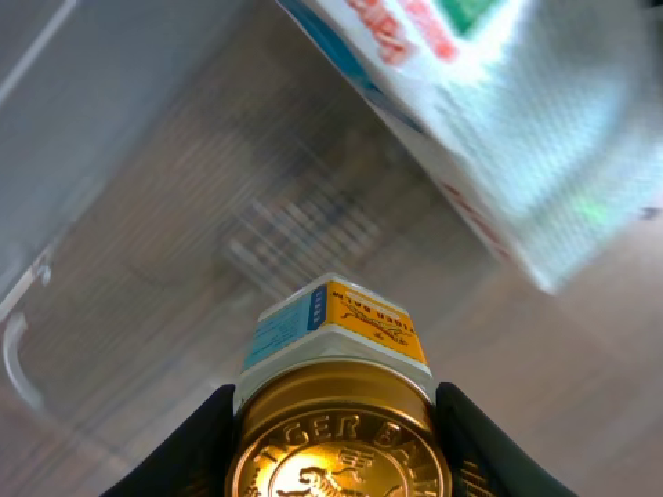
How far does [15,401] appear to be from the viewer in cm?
15.4

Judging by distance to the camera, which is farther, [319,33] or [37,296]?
[37,296]

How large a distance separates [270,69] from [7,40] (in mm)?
72

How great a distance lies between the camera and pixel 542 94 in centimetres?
8.6

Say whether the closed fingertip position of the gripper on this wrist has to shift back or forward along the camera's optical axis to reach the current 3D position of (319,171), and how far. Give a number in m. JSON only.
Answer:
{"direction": "forward", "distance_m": 0.044}

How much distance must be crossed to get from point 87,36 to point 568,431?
21.3 cm

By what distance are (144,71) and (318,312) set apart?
87 millimetres

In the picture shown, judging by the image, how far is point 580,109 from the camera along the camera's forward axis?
0.092 meters

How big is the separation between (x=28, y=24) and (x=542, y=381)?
0.661ft

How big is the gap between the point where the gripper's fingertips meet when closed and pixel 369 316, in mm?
21

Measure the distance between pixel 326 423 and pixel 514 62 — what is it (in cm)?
7.2

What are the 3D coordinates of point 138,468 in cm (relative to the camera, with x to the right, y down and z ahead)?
(-2.7, 3.1, 6.3)

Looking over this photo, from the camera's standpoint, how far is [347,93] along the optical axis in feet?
0.438

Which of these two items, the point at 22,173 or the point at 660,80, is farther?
the point at 22,173

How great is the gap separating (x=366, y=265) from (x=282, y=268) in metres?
0.028

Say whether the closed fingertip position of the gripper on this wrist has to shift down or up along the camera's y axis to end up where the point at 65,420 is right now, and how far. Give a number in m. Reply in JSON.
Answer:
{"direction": "down", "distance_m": 0.026}

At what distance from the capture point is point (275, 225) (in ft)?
0.469

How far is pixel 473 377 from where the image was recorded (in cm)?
16.3

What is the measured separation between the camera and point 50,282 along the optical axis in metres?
0.144

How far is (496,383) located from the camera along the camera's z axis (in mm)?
164

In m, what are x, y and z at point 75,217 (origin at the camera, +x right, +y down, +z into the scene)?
(-0.078, -0.010, 0.139)

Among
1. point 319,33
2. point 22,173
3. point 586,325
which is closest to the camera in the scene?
point 319,33

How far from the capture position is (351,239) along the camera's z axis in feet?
0.479

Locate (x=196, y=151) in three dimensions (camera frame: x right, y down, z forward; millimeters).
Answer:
(-40, -29, 136)

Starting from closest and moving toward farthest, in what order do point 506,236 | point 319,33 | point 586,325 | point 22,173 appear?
point 319,33 → point 506,236 → point 22,173 → point 586,325

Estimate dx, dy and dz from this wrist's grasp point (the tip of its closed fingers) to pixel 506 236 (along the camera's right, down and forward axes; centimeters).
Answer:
(4.0, -3.7, 1.2)

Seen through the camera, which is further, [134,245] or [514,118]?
[134,245]
